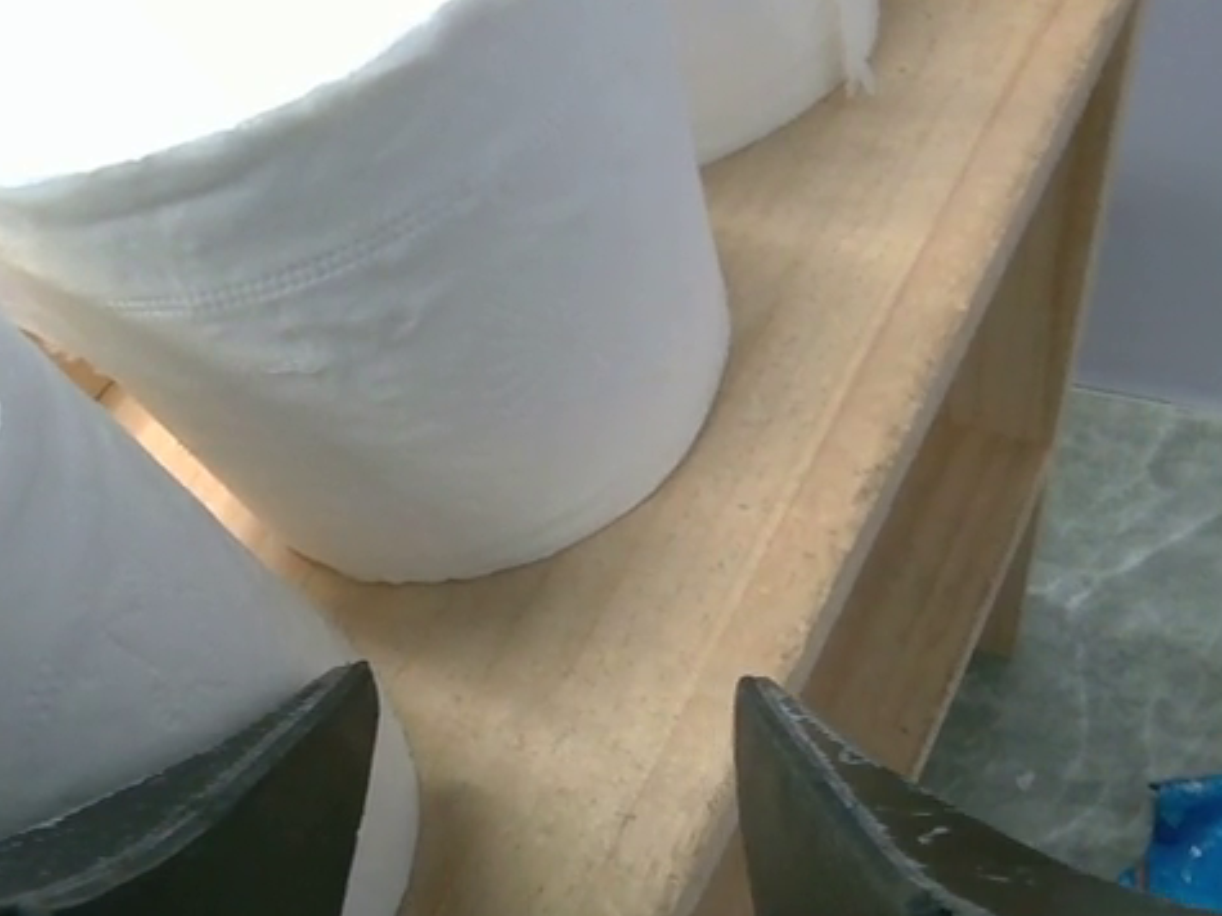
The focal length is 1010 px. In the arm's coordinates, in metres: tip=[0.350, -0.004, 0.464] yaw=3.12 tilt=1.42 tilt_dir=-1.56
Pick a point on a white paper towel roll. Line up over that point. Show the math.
White paper towel roll: pixel (369, 214)
Spot straight below the gripper: (589, 754)
Offset right in the image ≈ -0.007 m
Offset up in the image ≈ 0.034 m
Image right, in the arm's axes = (cos(yaw), sin(yaw)) = (cos(3.12), sin(3.12)) = (-1.000, 0.022)
Image up, in the arm's axes = (-sin(yaw), cos(yaw)) = (-0.022, -1.000)
Move = offset right × image right + offset up × image up = -0.007 × (-1.000, 0.022) + 0.034 × (-0.022, -1.000) = (0.006, -0.034) m
Goal = tip + move = (0.350, -0.004) + (0.006, -0.034) = (0.356, -0.038) m
Distance to move = √(0.006² + (-0.034)²) = 0.035 m
Already lined up (within 0.02 m)? 0.035 ≥ 0.02, so no
